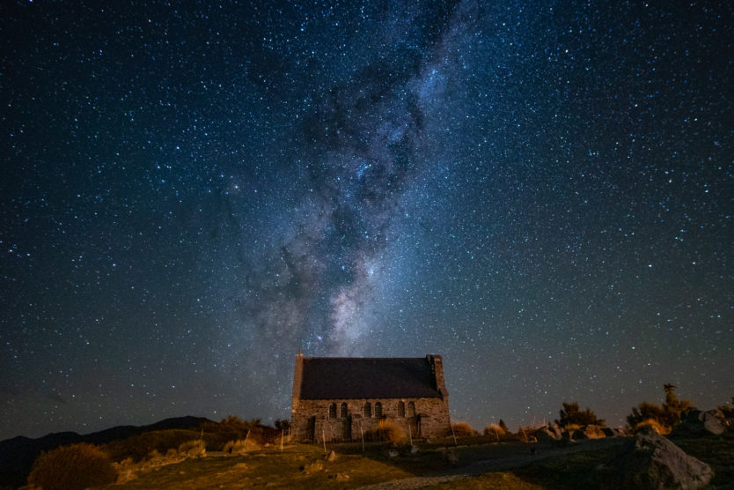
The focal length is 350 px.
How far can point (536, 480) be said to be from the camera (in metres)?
12.5

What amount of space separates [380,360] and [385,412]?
7.21m

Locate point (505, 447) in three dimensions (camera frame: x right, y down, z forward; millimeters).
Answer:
(9206, 13415, 23422)

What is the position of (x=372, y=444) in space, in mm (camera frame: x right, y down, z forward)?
(465, 16189, 28641)

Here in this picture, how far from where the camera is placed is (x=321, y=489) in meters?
13.6

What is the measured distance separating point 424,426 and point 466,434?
13.7ft

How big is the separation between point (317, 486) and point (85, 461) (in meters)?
11.7

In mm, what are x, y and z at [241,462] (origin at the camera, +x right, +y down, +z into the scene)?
(-6529, 11294, 18359)

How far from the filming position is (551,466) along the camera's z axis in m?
13.7

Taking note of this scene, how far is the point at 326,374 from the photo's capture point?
1501 inches

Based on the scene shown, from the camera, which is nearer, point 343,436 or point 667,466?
point 667,466

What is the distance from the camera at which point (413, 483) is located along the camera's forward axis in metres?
13.8

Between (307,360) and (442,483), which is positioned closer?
(442,483)

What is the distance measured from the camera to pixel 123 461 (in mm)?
20875

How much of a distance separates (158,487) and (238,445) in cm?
1059

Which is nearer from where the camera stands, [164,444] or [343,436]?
[164,444]

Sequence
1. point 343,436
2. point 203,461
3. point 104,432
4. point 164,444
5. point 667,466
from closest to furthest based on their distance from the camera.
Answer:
point 667,466 < point 203,461 < point 164,444 < point 343,436 < point 104,432

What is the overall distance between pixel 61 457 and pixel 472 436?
2983cm

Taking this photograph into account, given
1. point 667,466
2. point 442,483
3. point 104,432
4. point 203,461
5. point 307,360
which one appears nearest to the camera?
point 667,466

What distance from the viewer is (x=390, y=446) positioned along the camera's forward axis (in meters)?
25.6

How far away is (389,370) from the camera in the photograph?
130 feet

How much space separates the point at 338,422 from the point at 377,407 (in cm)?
400

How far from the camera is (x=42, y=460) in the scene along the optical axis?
1659 centimetres
